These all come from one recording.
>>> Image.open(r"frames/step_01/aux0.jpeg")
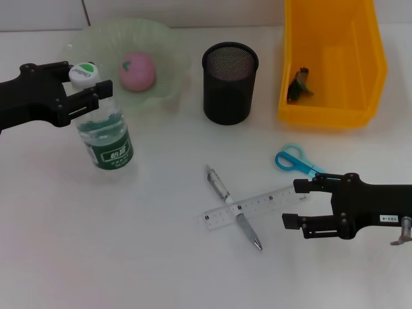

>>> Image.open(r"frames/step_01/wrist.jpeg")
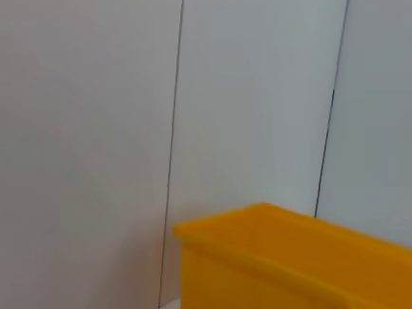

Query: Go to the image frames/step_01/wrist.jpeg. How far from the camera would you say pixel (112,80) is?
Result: 50.1 cm
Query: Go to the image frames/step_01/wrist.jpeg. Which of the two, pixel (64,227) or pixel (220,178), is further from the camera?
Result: pixel (220,178)
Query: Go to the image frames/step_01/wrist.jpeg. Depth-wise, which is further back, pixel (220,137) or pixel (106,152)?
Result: pixel (220,137)
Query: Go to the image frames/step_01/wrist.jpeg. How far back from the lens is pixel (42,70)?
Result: 43.6 cm
